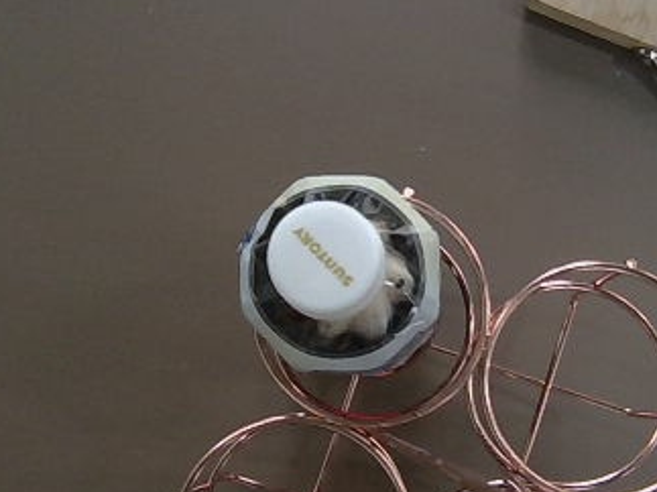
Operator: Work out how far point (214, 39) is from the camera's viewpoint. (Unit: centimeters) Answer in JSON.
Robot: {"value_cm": 44.7}
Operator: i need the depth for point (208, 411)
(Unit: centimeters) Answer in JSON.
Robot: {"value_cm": 44.4}
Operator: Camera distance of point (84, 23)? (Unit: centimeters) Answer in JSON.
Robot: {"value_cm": 44.1}
